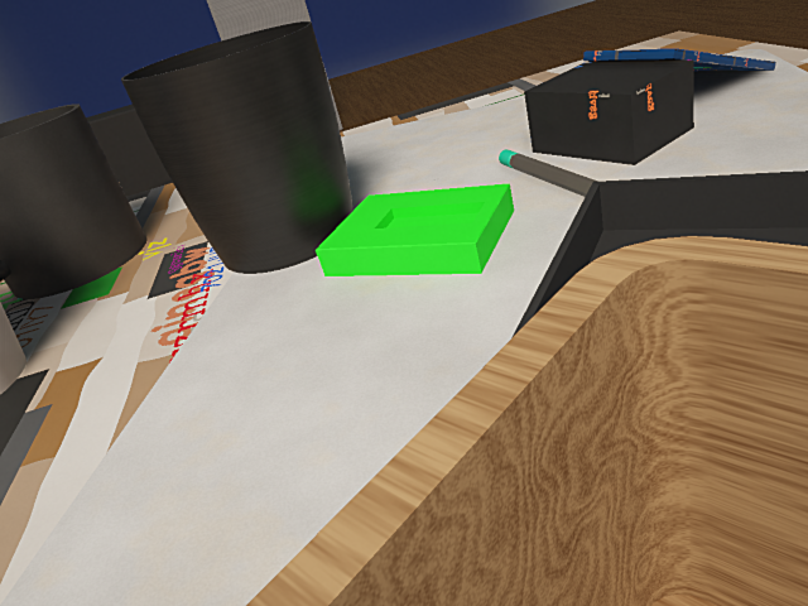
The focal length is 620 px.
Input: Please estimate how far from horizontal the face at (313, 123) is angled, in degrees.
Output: About 87 degrees
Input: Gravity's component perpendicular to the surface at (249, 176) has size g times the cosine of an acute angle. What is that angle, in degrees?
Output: About 86 degrees
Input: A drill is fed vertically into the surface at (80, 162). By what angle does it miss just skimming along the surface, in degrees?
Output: About 0 degrees
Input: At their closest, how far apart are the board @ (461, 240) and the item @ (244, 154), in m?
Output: About 0.006 m
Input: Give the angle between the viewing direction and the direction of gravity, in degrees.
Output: About 60 degrees
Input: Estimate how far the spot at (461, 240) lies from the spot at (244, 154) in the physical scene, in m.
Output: About 0.100 m
